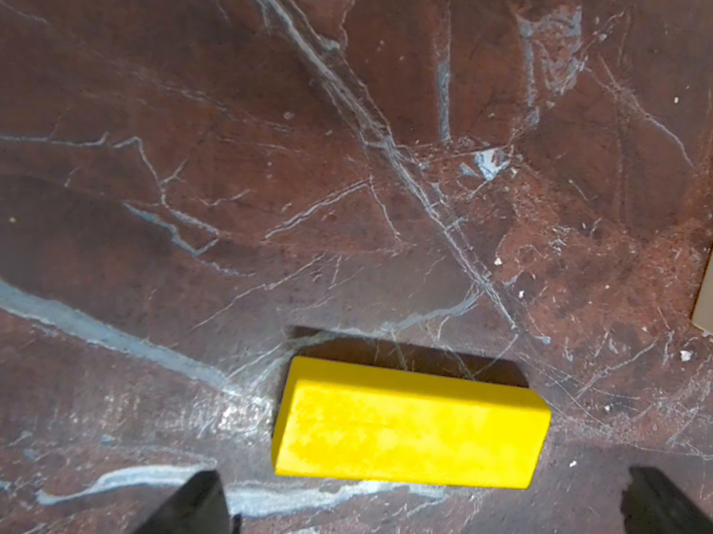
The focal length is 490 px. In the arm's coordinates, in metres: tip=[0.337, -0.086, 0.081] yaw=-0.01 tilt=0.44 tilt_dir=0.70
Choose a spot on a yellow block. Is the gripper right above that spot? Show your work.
Yellow block: pixel (378, 424)
Spot straight below the gripper: (355, 341)
Gap right in the picture ≈ 0.003 m
Gap up in the picture ≈ -0.020 m
Picture right, in the arm's axes = (cos(yaw), sin(yaw)) = (cos(-0.01), sin(-0.01)) = (1.000, -0.010)
Picture up, in the arm's axes = (-sin(yaw), cos(yaw)) = (0.010, 1.000)
Move = gap right × picture right + gap up × picture up = 0.003 × (1.000, -0.010) + (-0.020) × (0.010, 1.000) = (0.003, -0.020) m
New position = tip + move = (0.337, -0.086) + (0.003, -0.020) = (0.340, -0.106) m
Distance to move = √(0.003² + (-0.020)²) = 0.02022 m
Lined up (within 0.02 m)? 0.02022 ≥ 0.02, so no
